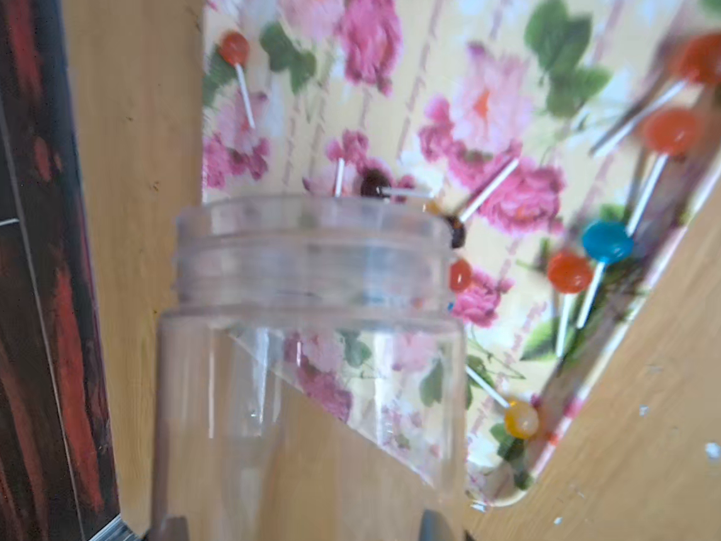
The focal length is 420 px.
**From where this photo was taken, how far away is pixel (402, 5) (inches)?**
It's about 6.9 in away.

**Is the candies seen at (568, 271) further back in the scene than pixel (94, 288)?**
no

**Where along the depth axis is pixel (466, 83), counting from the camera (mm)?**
That's 174 mm.

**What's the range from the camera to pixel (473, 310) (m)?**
That's 0.198 m.

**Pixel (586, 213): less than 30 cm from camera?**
yes

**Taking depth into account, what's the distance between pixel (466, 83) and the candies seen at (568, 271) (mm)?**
Roughly 77 mm in a straight line.

